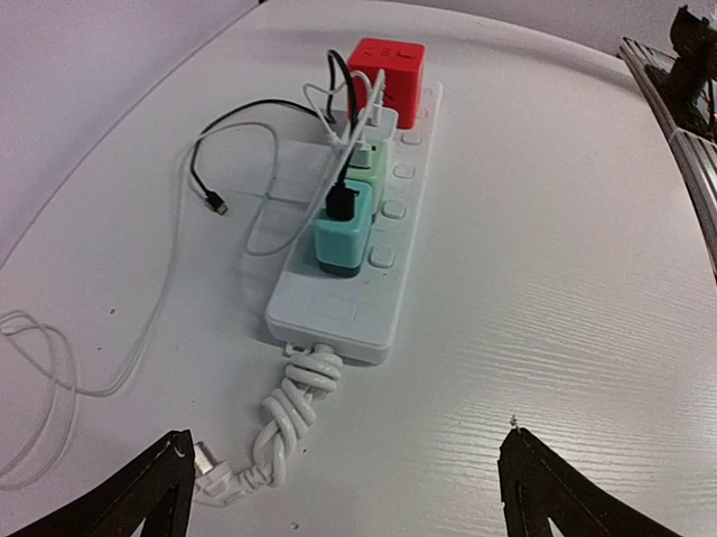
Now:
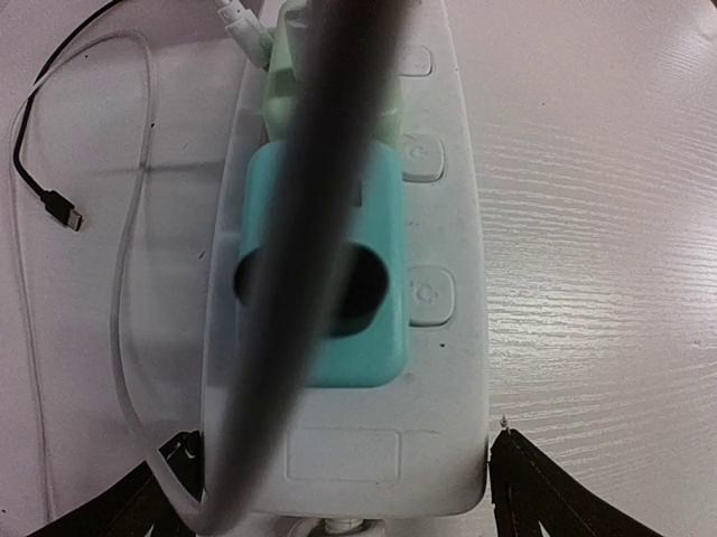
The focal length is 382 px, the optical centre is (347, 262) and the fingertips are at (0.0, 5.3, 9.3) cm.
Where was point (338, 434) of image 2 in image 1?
[334, 294]
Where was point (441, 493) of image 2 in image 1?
[370, 332]
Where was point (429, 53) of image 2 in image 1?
[414, 168]
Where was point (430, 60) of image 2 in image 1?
[413, 171]
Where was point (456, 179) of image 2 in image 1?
[407, 219]
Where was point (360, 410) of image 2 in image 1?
[343, 289]
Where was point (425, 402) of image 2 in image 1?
[371, 292]
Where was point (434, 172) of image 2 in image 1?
[398, 214]
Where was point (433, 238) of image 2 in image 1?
[390, 238]
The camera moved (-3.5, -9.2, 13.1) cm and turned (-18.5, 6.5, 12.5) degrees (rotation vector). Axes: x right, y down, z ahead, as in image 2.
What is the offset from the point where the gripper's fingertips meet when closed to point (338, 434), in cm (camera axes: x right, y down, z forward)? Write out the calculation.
Match in image 1: (334, 294)
Lens distortion: small
Corrected for the turn = (334, 294) rotated by (18.5, -6.5, -12.5) degrees = (283, 176)
Disparity in y = 176 - 434 = -258 px
Pixels from centre = 176 - 262 = -86 px
Depth = (focal length * move down - pixels from centre * move ahead) / disparity = (382 * (-9.2) - (-86) * 13.1) / (-258) = (-3514.4 - (-1126.6)) / (-258) = -2387.8 / (-258) = 9.3 cm
Right of the camera: about -0.2 cm
Down from the camera: about 4.5 cm
Offset = (right, down, depth) - fingertips = (-0.2, 4.5, 9.3) - (0.0, 5.3, 9.3) = (-0.2, -0.8, 0.0) cm
Between the fingers? yes
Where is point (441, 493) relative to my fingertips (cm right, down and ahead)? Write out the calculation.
Match in image 1: (370, 332)
Lens distortion: too large to triangulate
Estimated depth: about 8.4 cm
Right of the camera: about 2.4 cm
Down from the camera: about 6.0 cm
Offset = (right, down, depth) - fingertips = (2.4, 6.0, 8.4) - (0.0, 5.3, 9.3) = (2.4, 0.7, -0.9) cm
Between the fingers? maybe
